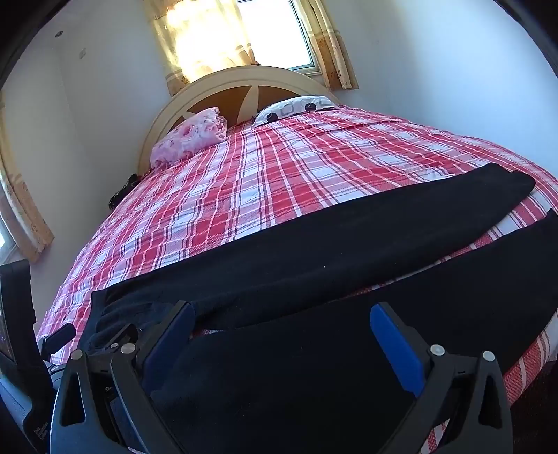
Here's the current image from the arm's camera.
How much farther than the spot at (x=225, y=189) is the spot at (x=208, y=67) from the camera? About 74 cm.
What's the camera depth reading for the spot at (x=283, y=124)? 110 cm or so.
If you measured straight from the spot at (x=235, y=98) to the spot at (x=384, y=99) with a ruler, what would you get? 134 cm
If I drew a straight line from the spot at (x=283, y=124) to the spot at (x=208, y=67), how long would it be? Roughly 100 cm.
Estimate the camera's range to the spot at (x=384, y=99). 151 cm or so.
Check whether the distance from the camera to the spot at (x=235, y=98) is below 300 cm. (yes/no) yes
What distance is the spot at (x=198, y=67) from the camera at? Close to 125 cm.
